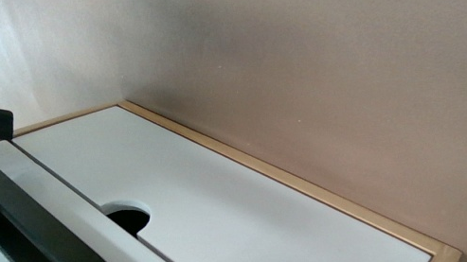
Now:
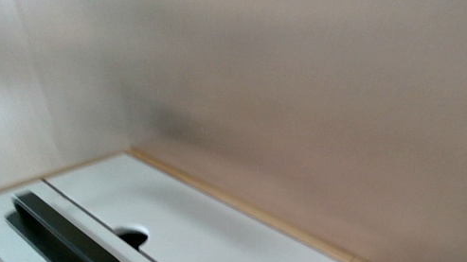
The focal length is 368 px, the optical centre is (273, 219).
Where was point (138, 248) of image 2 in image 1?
[137, 234]
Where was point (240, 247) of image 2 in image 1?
[280, 231]
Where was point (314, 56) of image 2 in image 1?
out of view
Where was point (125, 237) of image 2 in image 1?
[117, 218]
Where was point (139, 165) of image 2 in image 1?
[135, 122]
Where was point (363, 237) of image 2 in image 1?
[460, 217]
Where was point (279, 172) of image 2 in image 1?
[334, 124]
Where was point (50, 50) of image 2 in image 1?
out of view
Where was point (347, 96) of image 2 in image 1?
out of view
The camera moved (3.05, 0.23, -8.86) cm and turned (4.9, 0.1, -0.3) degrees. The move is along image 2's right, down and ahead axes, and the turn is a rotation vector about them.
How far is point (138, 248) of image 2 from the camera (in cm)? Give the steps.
Same point in image 1: (137, 234)
Lens distortion: small
Corrected for the turn = (137, 234) rotated by (-4.9, -0.1, 0.3) degrees = (135, 265)
Disparity in y = 265 - 248 = 17 px
Pixels from centre = 265 - 219 = 46 px
Depth = (focal length * move down - pixels from centre * move ahead) / disparity = (368 * 0.23 - 46 * (-8.86)) / 17 = (84.64 - (-407.56)) / 17 = 492.2 / 17 = 29.0 cm
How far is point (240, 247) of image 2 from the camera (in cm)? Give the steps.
Same point in image 1: (280, 231)
Lens distortion: small
Corrected for the turn = (280, 231) rotated by (-4.9, -0.1, 0.3) degrees = (279, 263)
Disparity in x = 279 - 240 = 39 px
Pixels from centre = 279 - 273 = 6 px
Depth = (focal length * move right - pixels from centre * move ahead) / disparity = (368 * 3.05 - 6 * (-8.86)) / 39 = (1122.4 - (-53.16)) / 39 = 1175.56 / 39 = 30.1 cm
